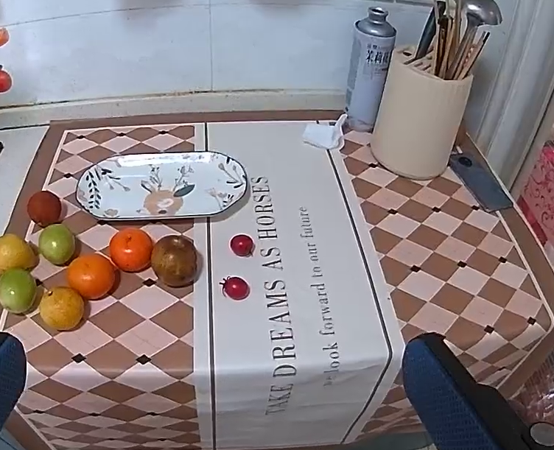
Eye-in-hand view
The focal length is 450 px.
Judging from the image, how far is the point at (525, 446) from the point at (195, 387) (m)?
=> 0.522m
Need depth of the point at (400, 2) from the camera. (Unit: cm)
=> 80.1cm
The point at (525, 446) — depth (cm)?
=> 7.3cm
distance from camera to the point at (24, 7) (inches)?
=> 27.0in
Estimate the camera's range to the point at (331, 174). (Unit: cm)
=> 80.9cm
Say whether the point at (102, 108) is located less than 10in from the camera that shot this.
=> no
